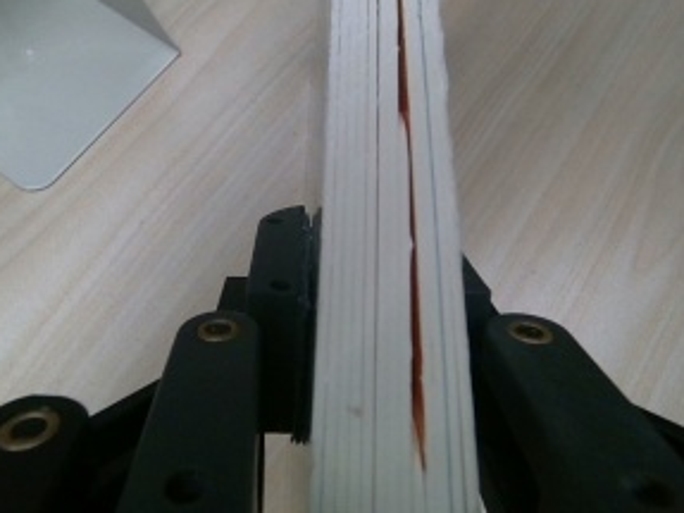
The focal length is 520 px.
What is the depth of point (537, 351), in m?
0.07
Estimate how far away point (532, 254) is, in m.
0.19
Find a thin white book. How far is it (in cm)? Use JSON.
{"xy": [396, 464], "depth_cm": 6.2}
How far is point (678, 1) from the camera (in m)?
0.24
